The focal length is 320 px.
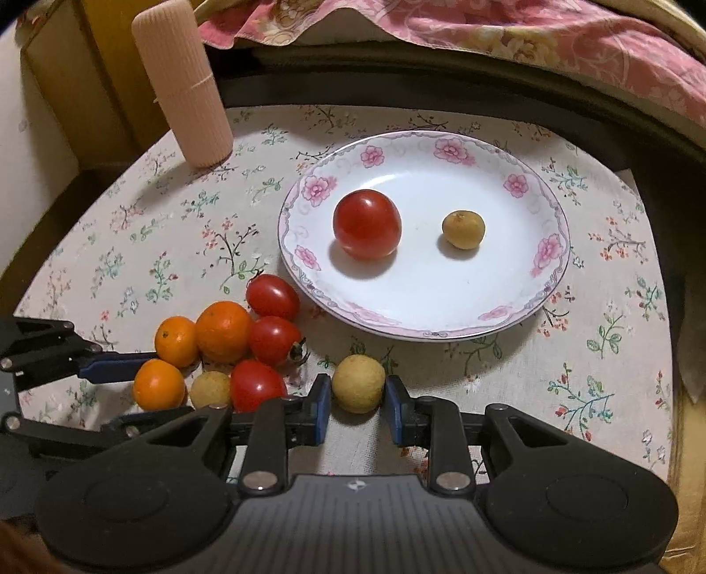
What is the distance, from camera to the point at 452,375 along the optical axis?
0.17 m

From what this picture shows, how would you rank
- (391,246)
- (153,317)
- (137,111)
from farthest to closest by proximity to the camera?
(137,111) > (153,317) > (391,246)

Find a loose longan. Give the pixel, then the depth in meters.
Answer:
[357, 383], 0.139 meters

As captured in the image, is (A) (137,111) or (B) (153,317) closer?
(B) (153,317)

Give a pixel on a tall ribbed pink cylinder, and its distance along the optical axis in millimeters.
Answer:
(183,84), 219 millimeters

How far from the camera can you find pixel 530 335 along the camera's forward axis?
0.578ft

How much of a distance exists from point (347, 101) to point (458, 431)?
353mm

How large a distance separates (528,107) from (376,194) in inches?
8.13

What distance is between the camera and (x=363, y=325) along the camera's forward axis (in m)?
0.14

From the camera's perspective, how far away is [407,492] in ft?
0.17

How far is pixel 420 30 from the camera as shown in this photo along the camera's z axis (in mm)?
215

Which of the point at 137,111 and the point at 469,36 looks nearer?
the point at 469,36

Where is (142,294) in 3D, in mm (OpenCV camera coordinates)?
(-173, -9, 226)

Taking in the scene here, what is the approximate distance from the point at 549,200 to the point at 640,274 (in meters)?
0.10

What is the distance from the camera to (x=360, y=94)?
0.995 ft

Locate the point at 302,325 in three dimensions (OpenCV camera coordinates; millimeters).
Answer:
(-33, 12, 200)

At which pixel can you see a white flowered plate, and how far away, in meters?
[423, 333], 0.150 meters

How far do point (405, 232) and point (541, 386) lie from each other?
131mm

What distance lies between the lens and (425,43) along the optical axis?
219 mm

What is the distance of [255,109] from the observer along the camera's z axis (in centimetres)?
34.9
